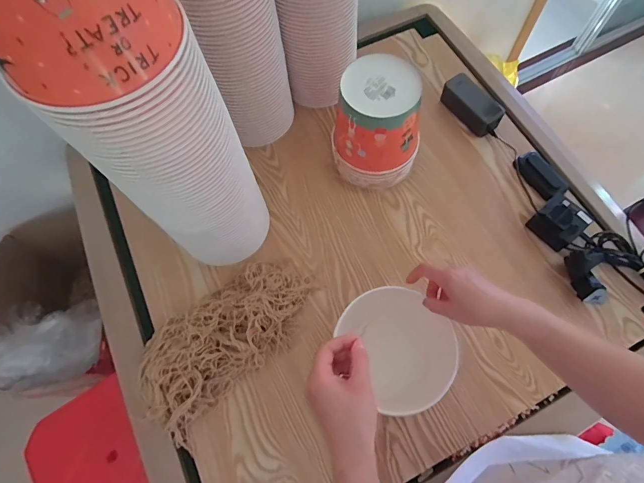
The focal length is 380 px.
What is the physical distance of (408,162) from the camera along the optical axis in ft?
2.29

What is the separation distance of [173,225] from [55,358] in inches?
21.90

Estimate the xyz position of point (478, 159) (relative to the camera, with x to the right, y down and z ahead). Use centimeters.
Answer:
(31.9, -16.7, 74.4)

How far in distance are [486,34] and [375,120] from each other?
144.9cm

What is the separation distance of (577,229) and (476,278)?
0.31m

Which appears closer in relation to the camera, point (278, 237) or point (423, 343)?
point (423, 343)

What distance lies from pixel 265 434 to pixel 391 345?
0.24 meters

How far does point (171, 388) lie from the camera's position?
0.58 m

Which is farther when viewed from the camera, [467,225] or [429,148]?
[429,148]

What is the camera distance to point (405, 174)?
69.7 centimetres

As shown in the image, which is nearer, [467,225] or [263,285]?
[263,285]

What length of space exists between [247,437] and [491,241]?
530 millimetres

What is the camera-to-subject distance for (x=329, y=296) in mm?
657

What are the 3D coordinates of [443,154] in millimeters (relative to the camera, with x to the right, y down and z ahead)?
(251, -179, 759)

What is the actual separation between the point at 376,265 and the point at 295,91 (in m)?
0.39

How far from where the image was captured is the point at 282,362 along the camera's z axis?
0.62 metres

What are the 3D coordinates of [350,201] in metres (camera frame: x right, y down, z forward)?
(0.058, -0.078, 0.725)

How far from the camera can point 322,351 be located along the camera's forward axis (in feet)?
1.31

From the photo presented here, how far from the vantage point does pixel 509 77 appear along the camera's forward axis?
112.9 centimetres

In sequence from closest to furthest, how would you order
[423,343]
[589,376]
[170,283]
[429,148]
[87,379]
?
1. [589,376]
2. [423,343]
3. [170,283]
4. [429,148]
5. [87,379]

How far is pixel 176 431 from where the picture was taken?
0.58m

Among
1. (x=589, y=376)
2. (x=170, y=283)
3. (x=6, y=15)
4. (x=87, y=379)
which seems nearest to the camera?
(x=6, y=15)

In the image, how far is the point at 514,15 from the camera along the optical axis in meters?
1.52
